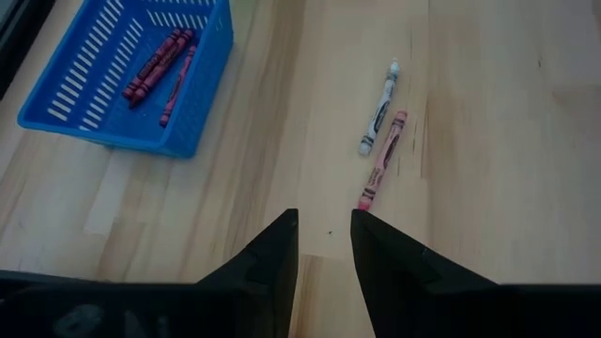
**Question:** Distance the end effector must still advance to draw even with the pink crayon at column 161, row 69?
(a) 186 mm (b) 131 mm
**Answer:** a

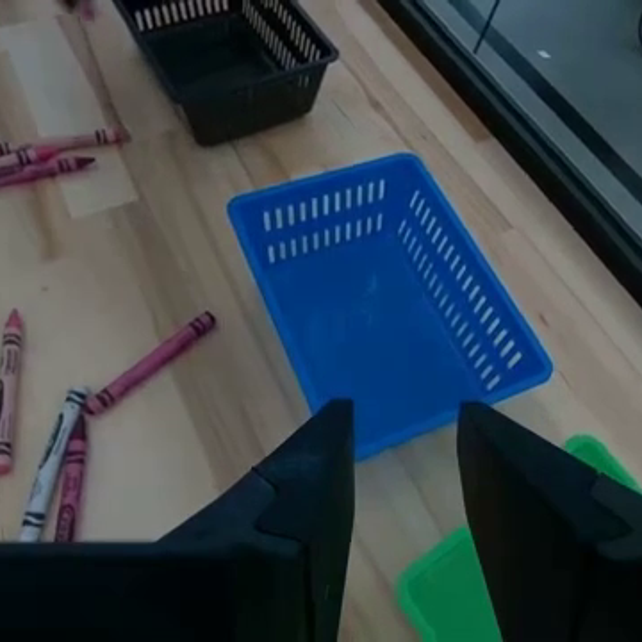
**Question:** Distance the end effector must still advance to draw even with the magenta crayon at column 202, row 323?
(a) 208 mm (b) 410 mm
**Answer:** a

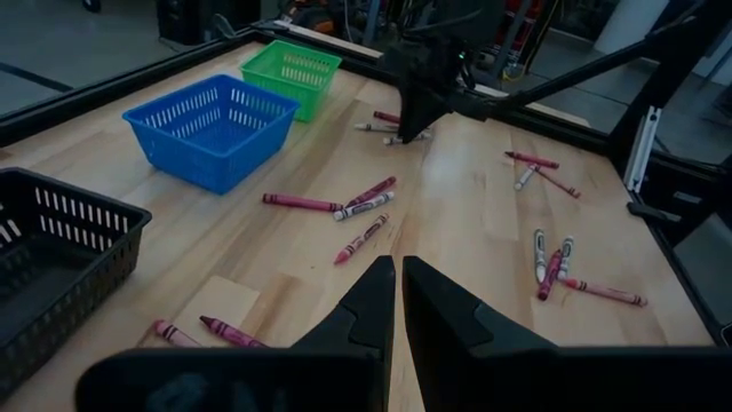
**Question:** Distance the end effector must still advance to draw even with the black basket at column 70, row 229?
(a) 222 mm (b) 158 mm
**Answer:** b

